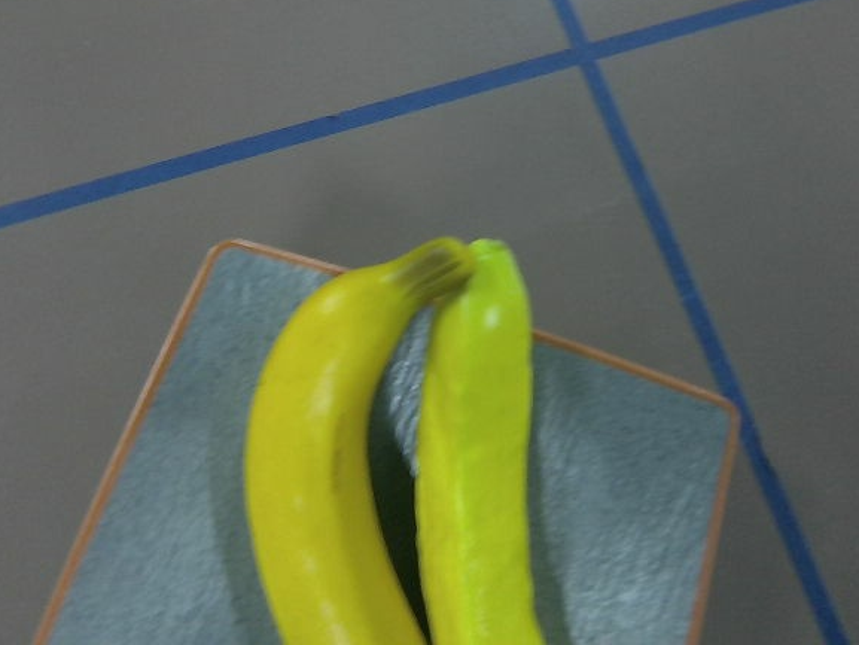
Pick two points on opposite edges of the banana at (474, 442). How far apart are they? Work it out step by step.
Physical span ≈ 3.9 cm
Endpoints: (418, 445), (528, 441)
Apparent span = √((528 - 418)² + (445 - 441)²) = 110 px
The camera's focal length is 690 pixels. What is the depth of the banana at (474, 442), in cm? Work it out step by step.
Distance from the camera = focal length · physical span / apparent span = 690 · 3.9 / 110 = 24.5 cm
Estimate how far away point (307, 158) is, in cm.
33.8
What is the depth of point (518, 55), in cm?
36.1
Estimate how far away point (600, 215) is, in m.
0.345
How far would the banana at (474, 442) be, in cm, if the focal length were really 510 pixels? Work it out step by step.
Distance from the camera = focal length · physical span / apparent span = 510 · 3.9 / 110 = 18.1 cm
